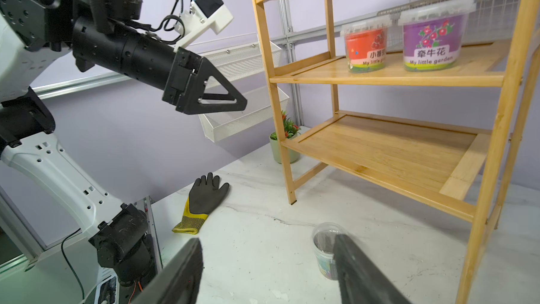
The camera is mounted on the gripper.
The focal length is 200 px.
- Say the move that gets the fingers lined up with the purple-labelled container at (434, 24). (in cm) Answer in a sentence.
- 18.2 cm right and 8.7 cm up should do it.
- What's the depth of the purple-labelled container at (434, 24) in this frame? (in cm) Tell me briefly.
- Looks like 22.1 cm.
